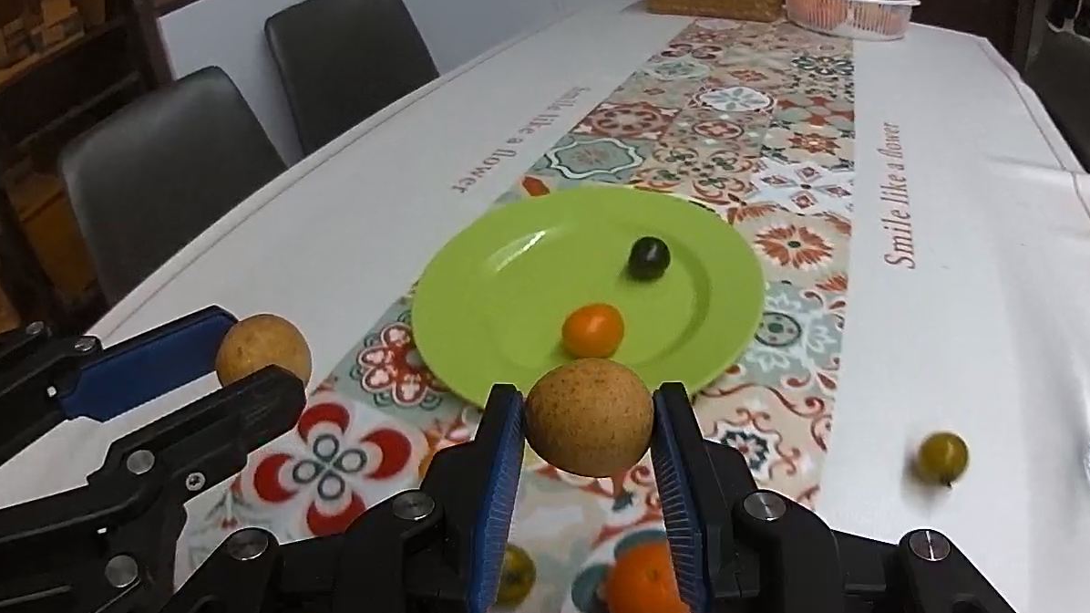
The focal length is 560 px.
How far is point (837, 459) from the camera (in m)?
0.245
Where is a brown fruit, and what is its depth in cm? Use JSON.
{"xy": [257, 342], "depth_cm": 12.5}
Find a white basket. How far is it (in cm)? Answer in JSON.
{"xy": [834, 5], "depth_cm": 80.6}
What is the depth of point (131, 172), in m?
0.675
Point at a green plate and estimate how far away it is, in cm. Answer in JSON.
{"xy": [495, 296], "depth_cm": 36.5}
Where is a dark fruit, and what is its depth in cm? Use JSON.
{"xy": [647, 255], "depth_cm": 35.6}
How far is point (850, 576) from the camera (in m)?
0.061
